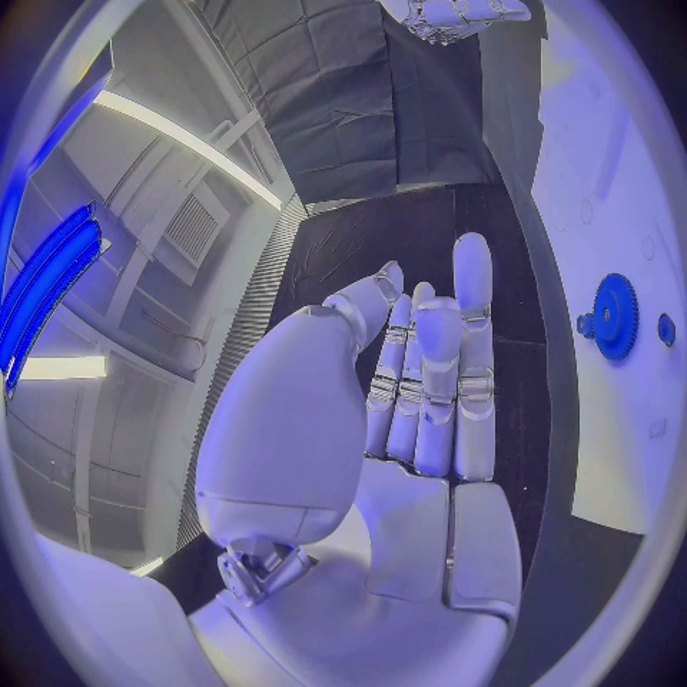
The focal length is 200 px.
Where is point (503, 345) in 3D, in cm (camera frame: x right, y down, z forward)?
(60.2, 0.0, 60.7)

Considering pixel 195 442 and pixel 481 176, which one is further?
pixel 195 442

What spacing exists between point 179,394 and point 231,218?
158.4 centimetres

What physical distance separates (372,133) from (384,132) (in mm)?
63

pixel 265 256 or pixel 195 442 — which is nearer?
pixel 195 442

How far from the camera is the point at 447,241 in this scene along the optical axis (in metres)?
0.799

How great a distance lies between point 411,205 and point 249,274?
1.335 meters

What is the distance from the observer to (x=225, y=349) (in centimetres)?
130.6

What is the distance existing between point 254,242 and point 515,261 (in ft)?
6.646

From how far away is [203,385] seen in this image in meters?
1.264

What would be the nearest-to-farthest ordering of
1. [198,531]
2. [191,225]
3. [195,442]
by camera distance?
[198,531], [195,442], [191,225]

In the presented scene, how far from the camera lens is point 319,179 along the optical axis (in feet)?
3.621

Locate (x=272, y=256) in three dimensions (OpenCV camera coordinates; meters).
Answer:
(-0.603, -0.578, 1.451)

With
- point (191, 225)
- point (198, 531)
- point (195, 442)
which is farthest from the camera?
point (191, 225)

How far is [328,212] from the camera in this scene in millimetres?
1246

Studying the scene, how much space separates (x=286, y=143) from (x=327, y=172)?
0.995 ft

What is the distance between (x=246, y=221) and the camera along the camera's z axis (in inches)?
73.58

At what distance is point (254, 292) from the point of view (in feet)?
4.542

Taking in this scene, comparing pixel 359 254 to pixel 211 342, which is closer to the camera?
pixel 359 254

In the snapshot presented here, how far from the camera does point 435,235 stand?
83.3 cm

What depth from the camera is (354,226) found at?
3.546 ft

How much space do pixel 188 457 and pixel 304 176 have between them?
182.7 centimetres

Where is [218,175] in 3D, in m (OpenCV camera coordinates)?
(-1.403, -1.489, 1.529)
